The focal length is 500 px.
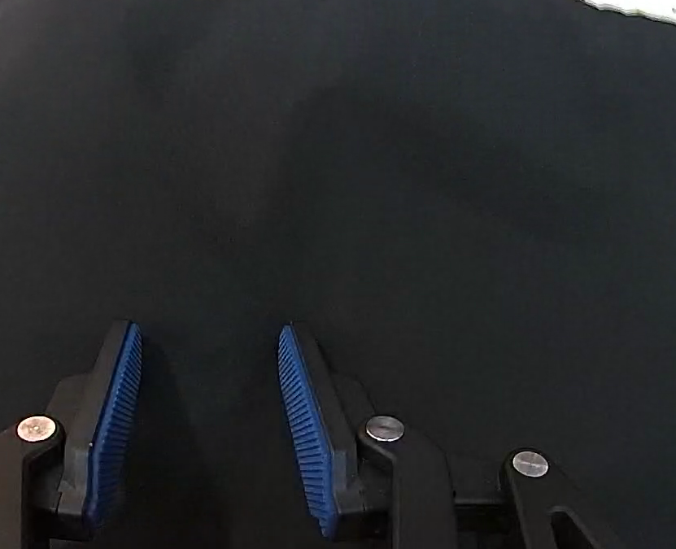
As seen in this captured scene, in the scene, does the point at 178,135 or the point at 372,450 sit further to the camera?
the point at 178,135

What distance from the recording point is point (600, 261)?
5.89 inches

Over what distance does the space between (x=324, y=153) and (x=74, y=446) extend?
0.10m

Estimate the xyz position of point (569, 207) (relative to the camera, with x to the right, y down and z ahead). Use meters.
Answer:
(0.078, -0.019, 0.153)

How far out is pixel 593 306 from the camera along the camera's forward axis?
144 millimetres

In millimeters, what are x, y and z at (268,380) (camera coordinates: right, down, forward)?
(-17, 27, 128)

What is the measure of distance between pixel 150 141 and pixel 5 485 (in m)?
0.11

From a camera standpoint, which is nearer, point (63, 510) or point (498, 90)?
point (63, 510)

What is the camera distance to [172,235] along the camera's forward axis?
0.13m

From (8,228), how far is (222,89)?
3.13 inches

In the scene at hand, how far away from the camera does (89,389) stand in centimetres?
9.1

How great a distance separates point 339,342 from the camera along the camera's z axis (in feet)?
0.44

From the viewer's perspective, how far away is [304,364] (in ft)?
0.36

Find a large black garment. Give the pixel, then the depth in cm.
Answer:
(297,163), 14.2 cm

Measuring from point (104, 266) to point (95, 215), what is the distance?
0.053 ft

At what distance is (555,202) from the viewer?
6.02 inches

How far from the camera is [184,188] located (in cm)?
13.7
